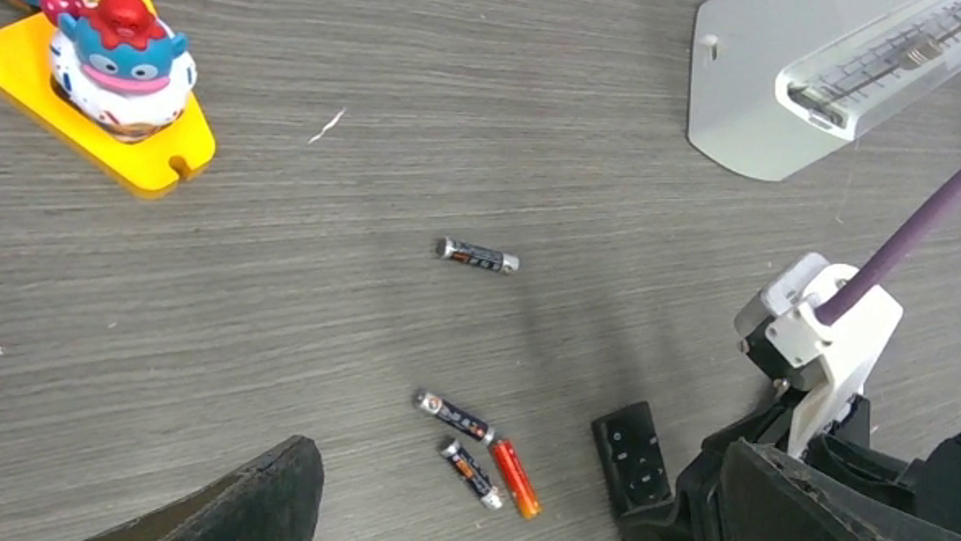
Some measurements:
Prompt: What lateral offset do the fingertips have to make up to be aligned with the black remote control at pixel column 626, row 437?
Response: 48 millimeters right

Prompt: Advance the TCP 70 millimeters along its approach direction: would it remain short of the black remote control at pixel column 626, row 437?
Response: Yep

